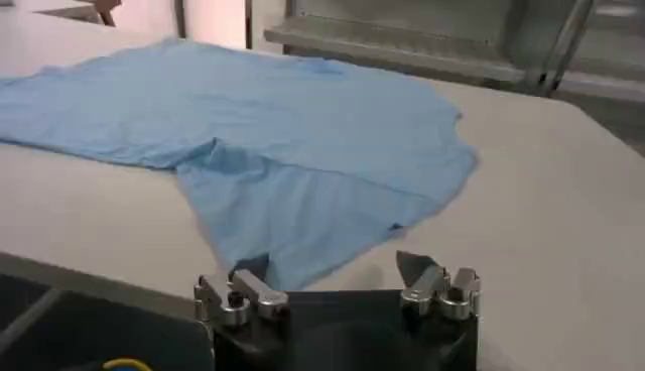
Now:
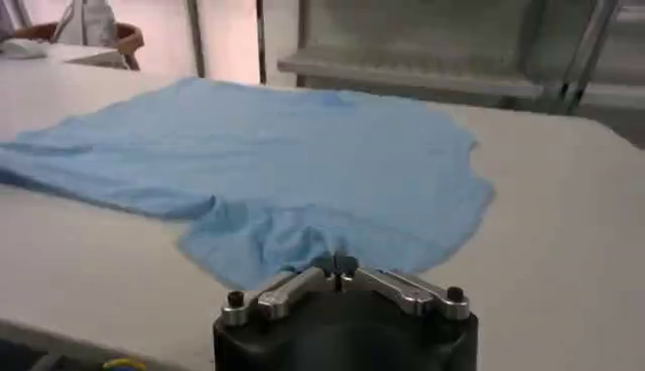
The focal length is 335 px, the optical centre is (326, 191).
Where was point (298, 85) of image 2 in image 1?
[285, 53]
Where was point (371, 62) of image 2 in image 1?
[358, 36]
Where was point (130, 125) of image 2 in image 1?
[114, 80]
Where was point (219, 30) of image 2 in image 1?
out of view
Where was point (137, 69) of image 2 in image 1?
[113, 25]
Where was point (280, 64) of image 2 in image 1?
[267, 32]
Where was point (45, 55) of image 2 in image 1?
[13, 4]
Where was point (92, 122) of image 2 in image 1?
[72, 74]
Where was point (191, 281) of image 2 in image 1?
[188, 225]
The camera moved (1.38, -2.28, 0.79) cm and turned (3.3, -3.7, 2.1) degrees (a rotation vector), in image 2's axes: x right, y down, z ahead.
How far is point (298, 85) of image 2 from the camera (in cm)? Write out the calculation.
Same point in image 1: (285, 53)
Lens distortion: small
Corrected for the turn = (285, 53) rotated by (-3.3, 3.7, -2.1) degrees = (303, 77)
Shift in y = 77 - 85 = -8 px, too small to triangulate
Estimated depth ≈ 161.4 cm
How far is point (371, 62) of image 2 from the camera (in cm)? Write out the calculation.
Same point in image 1: (358, 36)
Lens distortion: small
Corrected for the turn = (358, 36) rotated by (-3.3, 3.7, -2.1) degrees = (374, 56)
Shift in y = 56 - 62 = -6 px, too small to triangulate
Estimated depth ≈ 127.2 cm
